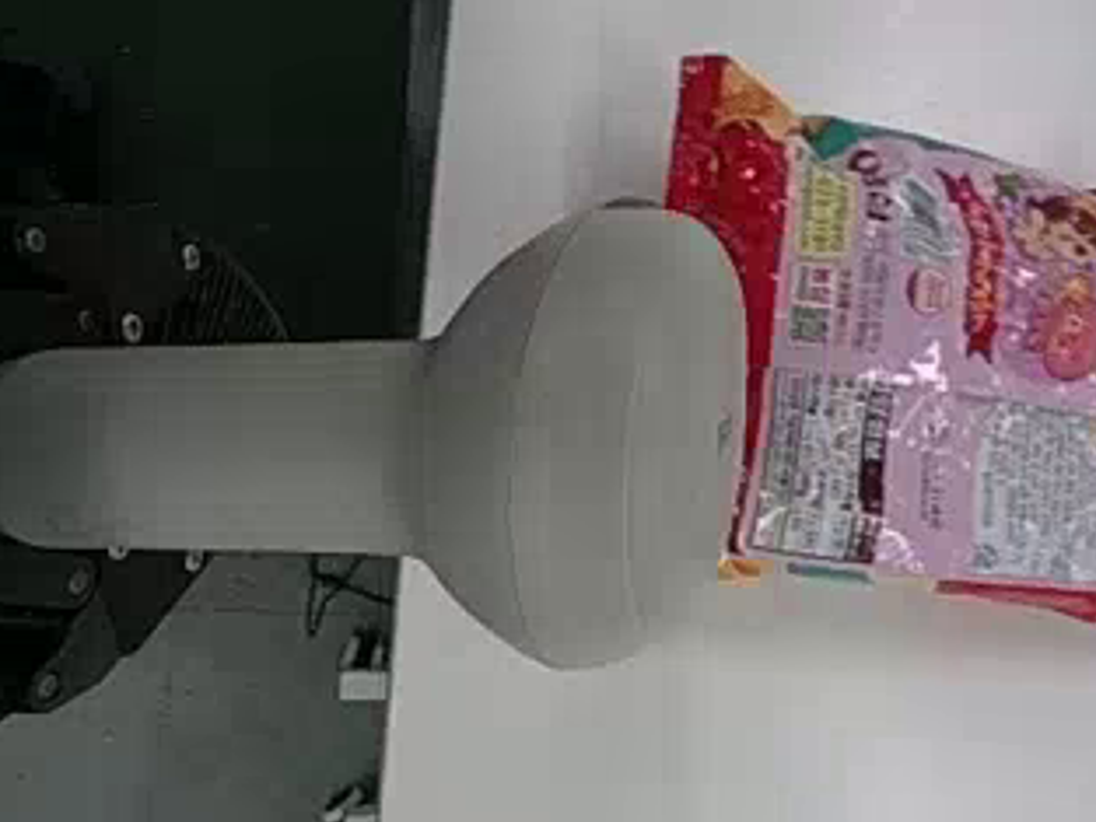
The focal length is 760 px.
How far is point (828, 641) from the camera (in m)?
0.274
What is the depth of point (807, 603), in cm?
27.4
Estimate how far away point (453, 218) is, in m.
0.270
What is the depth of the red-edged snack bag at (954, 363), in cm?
24.4
